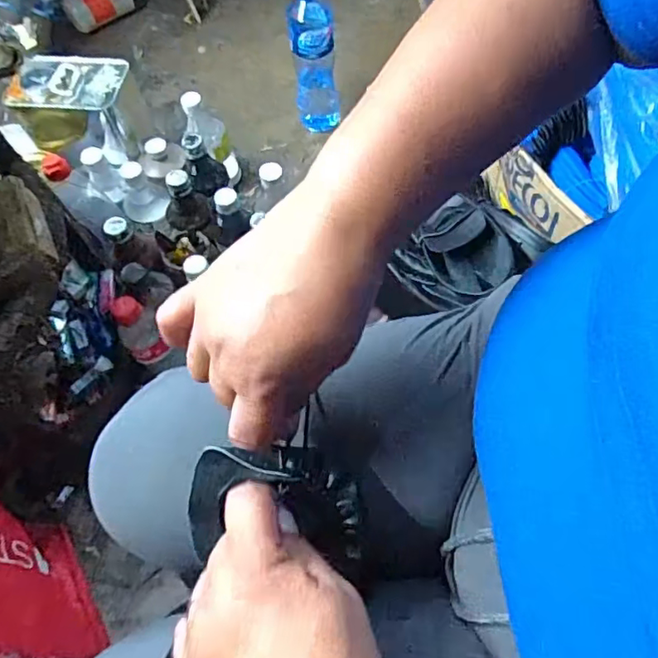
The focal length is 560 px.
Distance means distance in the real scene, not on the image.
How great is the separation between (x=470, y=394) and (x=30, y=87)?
2.527 ft

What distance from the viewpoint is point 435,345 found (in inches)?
13.98

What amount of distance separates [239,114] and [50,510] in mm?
720

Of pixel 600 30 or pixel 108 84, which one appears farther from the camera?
pixel 108 84

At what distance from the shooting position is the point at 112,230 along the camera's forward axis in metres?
0.737

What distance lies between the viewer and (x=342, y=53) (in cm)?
124.3

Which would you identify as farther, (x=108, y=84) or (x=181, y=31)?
(x=181, y=31)

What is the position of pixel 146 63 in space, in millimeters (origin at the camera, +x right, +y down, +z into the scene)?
(-368, -540, 1126)

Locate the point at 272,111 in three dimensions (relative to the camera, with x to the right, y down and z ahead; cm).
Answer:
(-11.0, -43.2, 108.6)

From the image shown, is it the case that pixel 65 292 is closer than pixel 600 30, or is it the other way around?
pixel 600 30

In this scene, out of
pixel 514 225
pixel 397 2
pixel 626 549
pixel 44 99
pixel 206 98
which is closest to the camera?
pixel 626 549

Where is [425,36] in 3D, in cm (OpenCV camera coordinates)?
(4.7, -14.3, 25.9)

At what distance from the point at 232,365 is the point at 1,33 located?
1.298 ft

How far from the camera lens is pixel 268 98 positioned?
1.093 meters

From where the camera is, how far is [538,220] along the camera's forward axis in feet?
2.523

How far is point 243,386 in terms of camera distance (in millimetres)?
264

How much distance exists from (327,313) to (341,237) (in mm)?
36

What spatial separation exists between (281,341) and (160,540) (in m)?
0.196

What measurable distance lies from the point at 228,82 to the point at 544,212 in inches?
26.99

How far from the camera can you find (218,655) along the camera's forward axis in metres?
0.240

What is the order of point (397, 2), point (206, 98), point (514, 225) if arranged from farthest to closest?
point (397, 2), point (206, 98), point (514, 225)

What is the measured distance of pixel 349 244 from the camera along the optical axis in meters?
0.255

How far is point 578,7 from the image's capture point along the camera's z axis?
9.12 inches
